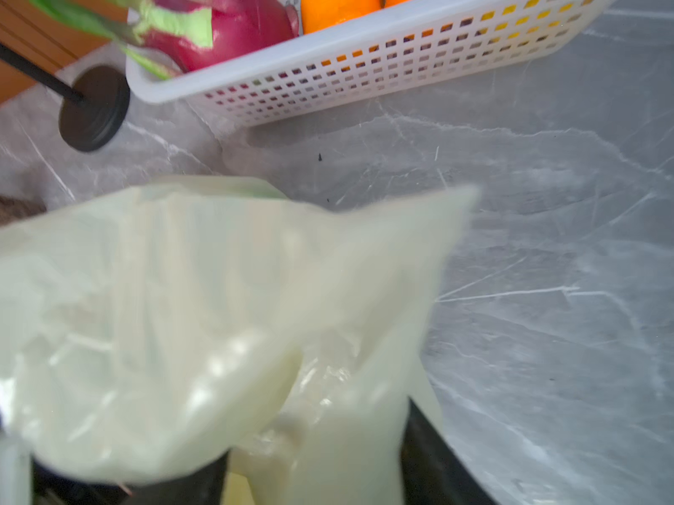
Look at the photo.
The front-to-back separation from the spot at pixel [552, 138] back to the spot at pixel [177, 142] is 9.0 centimeters.
The spot at pixel [538, 483] is at a depth of 19.3 centimeters.
When the spot at pixel [101, 30] and the spot at pixel [467, 157] are compared by distance to the camera, the closer is the spot at pixel [101, 30].
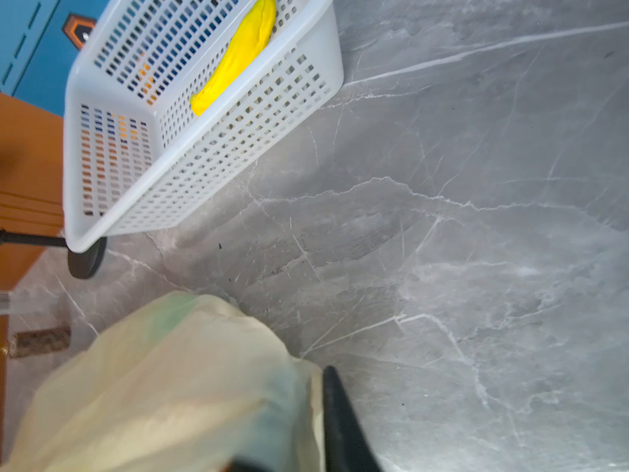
The front-to-back separation from the spot at pixel [402, 377] back to the spot at pixel [232, 277] is 9.2 centimeters.
The spot at pixel [61, 117] is at a depth of 38.6 centimeters.
When the spot at pixel [203, 136] and the spot at pixel [293, 266] are compared by distance to the camera, the closer is the spot at pixel [203, 136].
